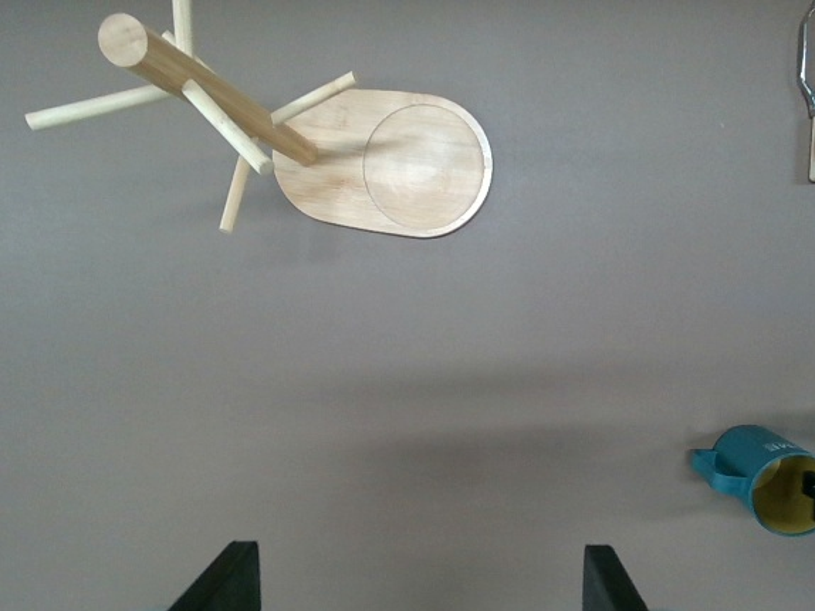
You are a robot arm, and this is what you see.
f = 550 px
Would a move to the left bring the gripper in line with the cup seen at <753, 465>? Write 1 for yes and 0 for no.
0
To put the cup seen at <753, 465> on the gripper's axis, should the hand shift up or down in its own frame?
Down.
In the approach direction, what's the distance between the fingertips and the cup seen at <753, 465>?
32.9 cm.
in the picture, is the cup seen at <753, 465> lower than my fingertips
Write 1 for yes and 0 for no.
0.
